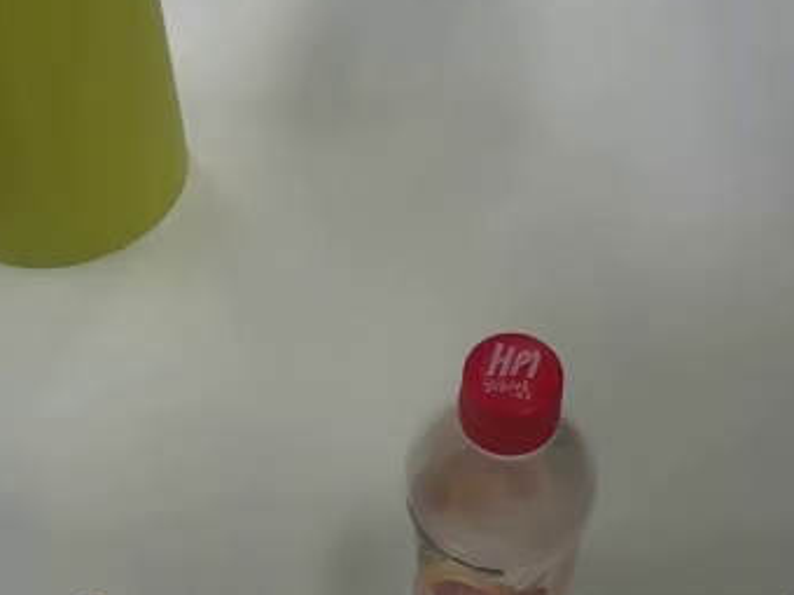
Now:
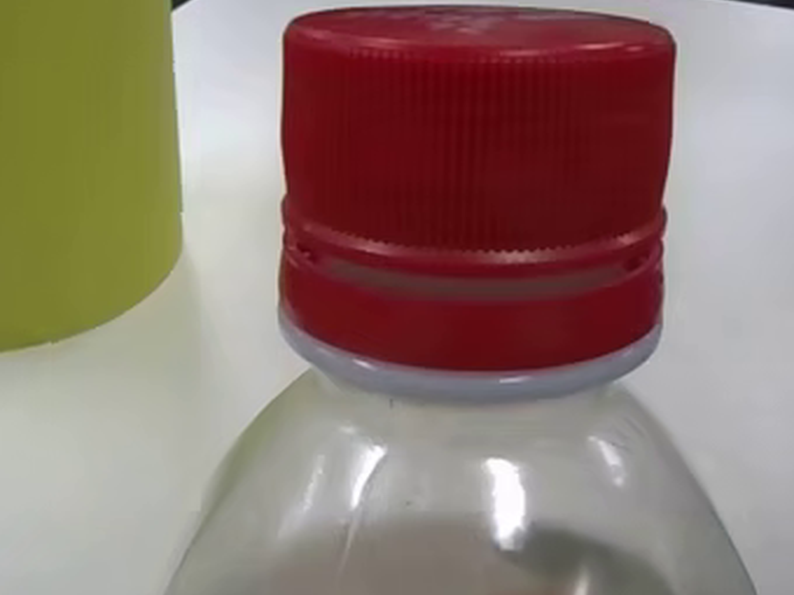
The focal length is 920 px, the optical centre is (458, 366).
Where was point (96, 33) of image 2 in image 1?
[130, 43]
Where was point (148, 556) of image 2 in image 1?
[247, 379]
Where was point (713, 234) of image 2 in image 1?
[571, 77]
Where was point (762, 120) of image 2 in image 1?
out of view
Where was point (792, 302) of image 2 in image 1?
[629, 128]
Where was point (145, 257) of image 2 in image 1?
[173, 174]
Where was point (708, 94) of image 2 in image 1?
out of view
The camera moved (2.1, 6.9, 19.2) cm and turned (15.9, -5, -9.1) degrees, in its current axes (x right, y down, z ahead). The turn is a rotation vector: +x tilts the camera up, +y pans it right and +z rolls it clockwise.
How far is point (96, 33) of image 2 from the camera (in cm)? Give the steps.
Match in image 1: (130, 43)
Lens distortion: small
With the camera's turn undone = (130, 43) rotated by (-15.9, 5, 9.1) degrees = (266, 277)
Parallax in y = 277 - 33 = 244 px
Pixels from centre = 277 - 366 = -89 px
Depth = (focal length * move down - pixels from centre * move ahead) / parallax = (920 * 6.9 - (-89) * 19.2) / 244 = (6348 - (-1708.8)) / 244 = 8056.8 / 244 = 33.0 cm
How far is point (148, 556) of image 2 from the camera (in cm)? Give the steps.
Match in image 1: (247, 379)
Lens distortion: small
With the camera's turn undone = (247, 379) rotated by (-15.9, 5, 9.1) degrees = (304, 610)
Parallax in x = 304 - 148 = 156 px
Pixels from centre = 304 - 458 = -154 px
Depth = (focal length * move right - pixels from centre * move ahead) / parallax = (920 * 2.1 - (-154) * 19.2) / 156 = (1932 - (-2956.8)) / 156 = 4888.8 / 156 = 31.3 cm
